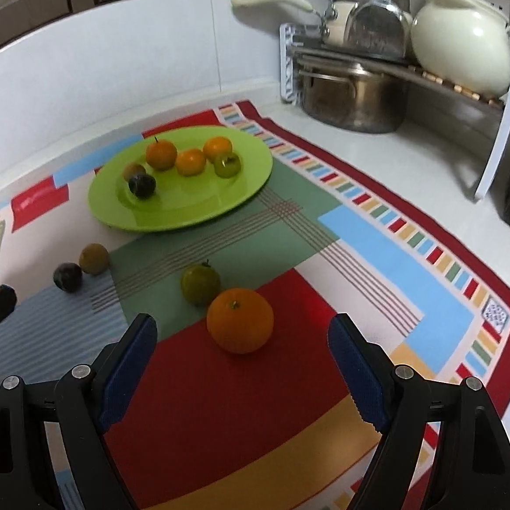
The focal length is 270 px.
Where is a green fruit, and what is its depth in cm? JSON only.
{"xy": [200, 285], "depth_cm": 18.2}
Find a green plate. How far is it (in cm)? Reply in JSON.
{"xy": [256, 186], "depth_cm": 25.7}
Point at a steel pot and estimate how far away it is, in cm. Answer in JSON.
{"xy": [352, 98], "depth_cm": 34.6}
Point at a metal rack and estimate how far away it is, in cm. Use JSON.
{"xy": [436, 85], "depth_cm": 22.1}
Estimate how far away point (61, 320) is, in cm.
18.6
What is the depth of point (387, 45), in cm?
26.6
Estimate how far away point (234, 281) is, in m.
0.207
